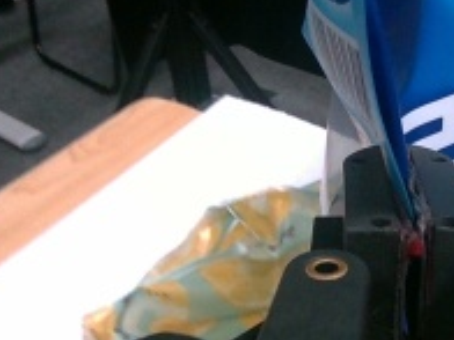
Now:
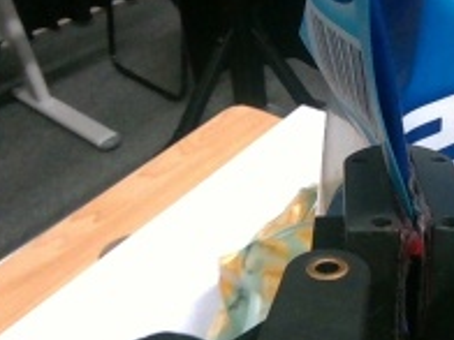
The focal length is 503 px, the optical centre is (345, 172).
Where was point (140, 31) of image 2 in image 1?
[69, 19]
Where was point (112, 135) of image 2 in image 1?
[35, 134]
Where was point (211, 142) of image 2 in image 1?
[114, 143]
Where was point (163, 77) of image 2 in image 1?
[96, 69]
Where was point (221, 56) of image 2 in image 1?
[155, 44]
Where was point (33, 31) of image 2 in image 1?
out of view
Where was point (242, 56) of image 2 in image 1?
[179, 44]
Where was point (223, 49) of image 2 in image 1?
[157, 36]
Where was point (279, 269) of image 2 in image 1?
[178, 318]
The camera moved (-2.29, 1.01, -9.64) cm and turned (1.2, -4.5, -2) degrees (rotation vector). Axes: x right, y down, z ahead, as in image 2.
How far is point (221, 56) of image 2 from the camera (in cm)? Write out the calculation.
In image 1: (155, 44)
Lens distortion: small
Corrected for the turn = (155, 44) rotated by (-1.2, 4.5, 2) degrees = (204, 53)
Disparity in x = 204 - 221 = -17 px
Pixels from centre = 204 - 345 = -141 px
Depth = (focal length * move right - pixels from centre * move ahead) / disparity = (503 * (-2.29) - (-141) * (-9.64)) / (-17) = (-1151.87 - 1359.24) / (-17) = -2511.11 / (-17) = 147.7 cm
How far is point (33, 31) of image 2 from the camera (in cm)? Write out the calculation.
In image 1: out of view, so can't triangulate
Estimated depth: about 202.1 cm
